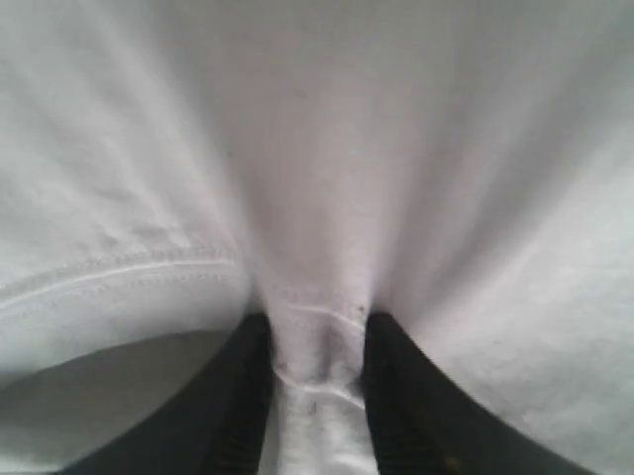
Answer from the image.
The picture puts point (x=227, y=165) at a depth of 106 millimeters.
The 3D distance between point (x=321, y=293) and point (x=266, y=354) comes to 20 millimeters.
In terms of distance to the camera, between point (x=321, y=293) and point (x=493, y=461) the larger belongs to point (x=321, y=293).
